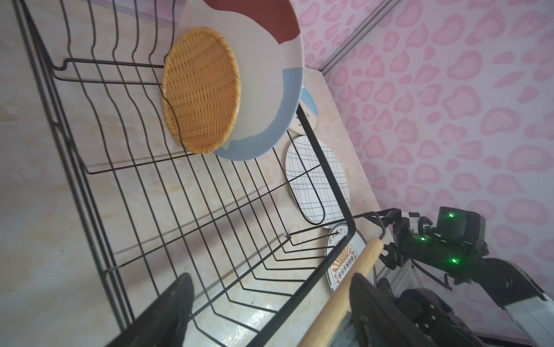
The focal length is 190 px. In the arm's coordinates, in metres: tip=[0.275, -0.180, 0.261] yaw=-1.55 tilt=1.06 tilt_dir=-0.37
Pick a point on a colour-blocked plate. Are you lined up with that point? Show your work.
Colour-blocked plate: at (264, 78)
Spot straight below the gripper: (167, 283)
Error right in the picture ≈ 0.043 m
Error up in the picture ≈ 0.244 m
Picture right, in the arm's axes = (cos(yaw), sin(yaw)) = (cos(-1.55), sin(-1.55)) = (0.021, -1.000)
Picture up, in the arm's axes = (-sin(yaw), cos(yaw)) = (1.000, 0.021)
Move = error right × picture right + error up × picture up = 0.043 × (0.021, -1.000) + 0.244 × (1.000, 0.021) = (0.245, -0.038) m
Goal = tip + move = (0.275, -0.180) + (0.245, -0.038) = (0.520, -0.218) m
Distance to move = √(0.245² + (-0.038)²) = 0.248 m
Lined up (within 0.02 m)? 0.248 ≥ 0.02, so no
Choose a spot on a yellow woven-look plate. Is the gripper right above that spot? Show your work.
Yellow woven-look plate: at (201, 90)
Spot straight below the gripper: (167, 283)
Error right in the picture ≈ -0.022 m (as if seen from straight overhead; perspective puts the point's pixel right of the landing spot)
Error up in the picture ≈ 0.266 m
Picture right, in the arm's axes = (cos(yaw), sin(yaw)) = (cos(-1.55), sin(-1.55)) = (0.021, -1.000)
Picture up, in the arm's axes = (-sin(yaw), cos(yaw)) = (1.000, 0.021)
Move = error right × picture right + error up × picture up = -0.022 × (0.021, -1.000) + 0.266 × (1.000, 0.021) = (0.266, 0.028) m
Goal = tip + move = (0.275, -0.180) + (0.266, 0.028) = (0.541, -0.152) m
Distance to move = √(0.266² + 0.028²) = 0.267 m
Lined up (within 0.02 m)? 0.267 ≥ 0.02, so no
